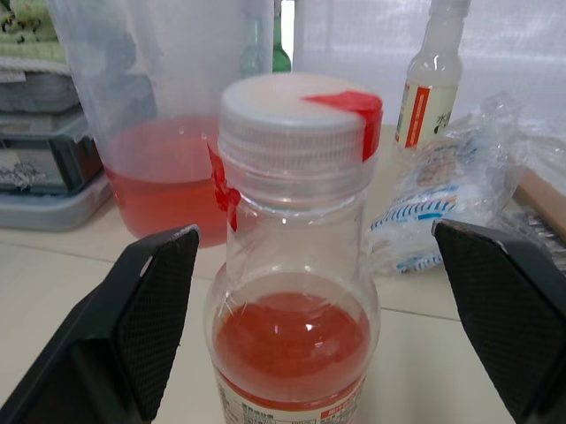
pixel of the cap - (295, 123)
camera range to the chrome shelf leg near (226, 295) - Not in view.
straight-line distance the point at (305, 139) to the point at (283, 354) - 69 mm.
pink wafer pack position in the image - Pink wafer pack not found.
